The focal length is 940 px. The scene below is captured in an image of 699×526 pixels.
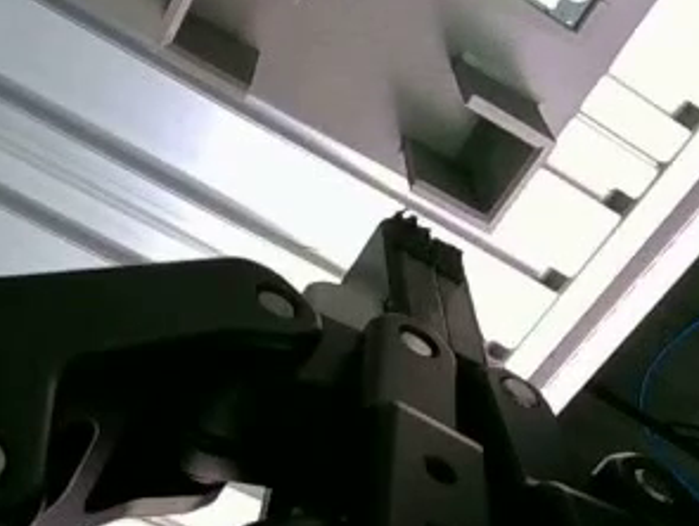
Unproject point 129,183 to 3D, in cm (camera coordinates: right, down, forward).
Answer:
(-8.3, -2.9, 35.4)

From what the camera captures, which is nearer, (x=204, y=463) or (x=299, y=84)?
(x=204, y=463)

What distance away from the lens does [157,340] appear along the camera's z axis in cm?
10.4

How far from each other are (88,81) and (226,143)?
0.173 ft

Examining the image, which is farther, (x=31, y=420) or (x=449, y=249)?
(x=449, y=249)

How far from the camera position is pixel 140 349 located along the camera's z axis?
4.02 inches

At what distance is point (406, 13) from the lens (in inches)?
12.67

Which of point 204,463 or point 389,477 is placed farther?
point 204,463

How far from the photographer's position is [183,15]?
0.29m

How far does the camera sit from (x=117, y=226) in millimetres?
361

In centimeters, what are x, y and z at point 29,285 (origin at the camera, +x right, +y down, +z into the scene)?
(-3.5, 0.3, 10.1)

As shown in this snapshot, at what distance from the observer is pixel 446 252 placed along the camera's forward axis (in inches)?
6.79

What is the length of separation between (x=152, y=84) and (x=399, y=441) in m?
0.26

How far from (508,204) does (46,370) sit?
243mm

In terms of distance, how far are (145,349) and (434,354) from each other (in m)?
0.04

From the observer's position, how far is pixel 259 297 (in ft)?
0.40

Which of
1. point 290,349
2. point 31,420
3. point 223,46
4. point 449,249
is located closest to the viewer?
point 31,420

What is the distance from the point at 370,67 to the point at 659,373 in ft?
3.86

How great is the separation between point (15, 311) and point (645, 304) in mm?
322

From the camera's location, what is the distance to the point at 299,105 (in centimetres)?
33.6

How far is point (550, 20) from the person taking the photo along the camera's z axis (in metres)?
0.31

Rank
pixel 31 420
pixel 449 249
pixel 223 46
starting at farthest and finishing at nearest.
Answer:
pixel 223 46
pixel 449 249
pixel 31 420

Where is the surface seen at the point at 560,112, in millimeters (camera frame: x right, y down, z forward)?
(74, -52, 338)
